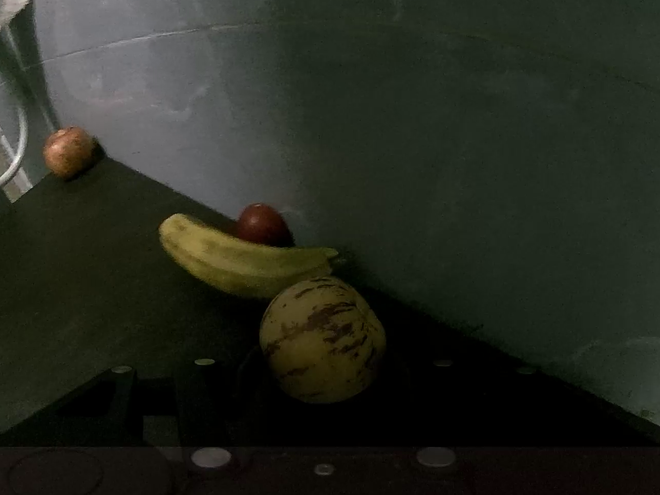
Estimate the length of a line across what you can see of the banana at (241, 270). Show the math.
Actual span ≈ 3.0 cm
Opposite edges: (236, 294), (248, 242)
Span in pixels = √((248 - 236)² + (294 - 242)²) = 53 px
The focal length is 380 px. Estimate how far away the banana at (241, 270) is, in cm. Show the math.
Depth = focal length × actual span / span in pixels = 380 × 3.0 / 53 = 21.5 cm
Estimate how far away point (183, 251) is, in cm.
22.2
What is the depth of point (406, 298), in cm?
21.3
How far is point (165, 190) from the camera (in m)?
0.33
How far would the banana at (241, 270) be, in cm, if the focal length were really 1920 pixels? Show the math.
Depth = focal length × actual span / span in pixels = 1920 × 3.0 / 53 = 108.7 cm
